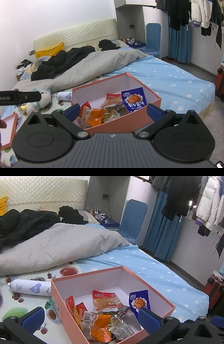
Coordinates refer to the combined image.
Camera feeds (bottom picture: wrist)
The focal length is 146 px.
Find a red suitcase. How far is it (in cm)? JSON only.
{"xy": [216, 286], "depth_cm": 124.3}
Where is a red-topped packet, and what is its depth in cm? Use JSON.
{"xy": [105, 298], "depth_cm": 58.3}
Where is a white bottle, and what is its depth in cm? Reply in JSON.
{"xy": [30, 288], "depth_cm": 53.4}
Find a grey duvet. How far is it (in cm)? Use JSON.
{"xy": [45, 250], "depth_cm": 74.2}
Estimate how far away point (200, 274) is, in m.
1.876
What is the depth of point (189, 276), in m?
2.066
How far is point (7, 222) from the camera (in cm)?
77.0
